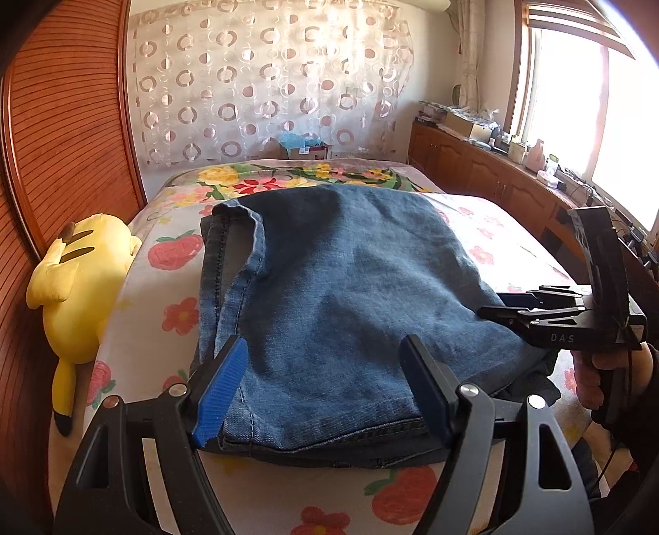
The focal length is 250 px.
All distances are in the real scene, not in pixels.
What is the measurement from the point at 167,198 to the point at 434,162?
1951 millimetres

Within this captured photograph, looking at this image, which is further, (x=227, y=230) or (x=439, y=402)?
(x=227, y=230)

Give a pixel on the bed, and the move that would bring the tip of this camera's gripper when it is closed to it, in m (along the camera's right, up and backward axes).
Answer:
(136, 329), offset (-0.181, -0.017, -0.063)

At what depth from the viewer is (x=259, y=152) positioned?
6.081 ft

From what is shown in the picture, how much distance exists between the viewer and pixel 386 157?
6.941 ft

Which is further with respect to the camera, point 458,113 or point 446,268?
point 458,113

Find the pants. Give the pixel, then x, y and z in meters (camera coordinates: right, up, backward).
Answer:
(350,296), at (0.020, -0.015, -0.188)

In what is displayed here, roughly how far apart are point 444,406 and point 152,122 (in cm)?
232.0

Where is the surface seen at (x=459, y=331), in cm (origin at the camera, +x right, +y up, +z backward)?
(10.1, -4.1, -16.8)

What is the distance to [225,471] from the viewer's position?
0.398 ft

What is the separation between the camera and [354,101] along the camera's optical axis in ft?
5.660

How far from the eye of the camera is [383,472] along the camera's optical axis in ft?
0.422

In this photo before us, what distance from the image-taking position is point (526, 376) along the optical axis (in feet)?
0.463

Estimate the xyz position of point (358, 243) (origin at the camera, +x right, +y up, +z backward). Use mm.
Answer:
(31, 30, -221)

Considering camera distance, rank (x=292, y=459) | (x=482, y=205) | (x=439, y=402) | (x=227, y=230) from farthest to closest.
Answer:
1. (x=482, y=205)
2. (x=227, y=230)
3. (x=292, y=459)
4. (x=439, y=402)

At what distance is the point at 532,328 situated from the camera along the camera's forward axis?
14.7cm

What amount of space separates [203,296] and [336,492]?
0.169 m

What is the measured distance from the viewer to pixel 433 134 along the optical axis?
174.0cm

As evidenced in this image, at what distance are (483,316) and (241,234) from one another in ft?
0.718

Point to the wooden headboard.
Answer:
[62, 124]
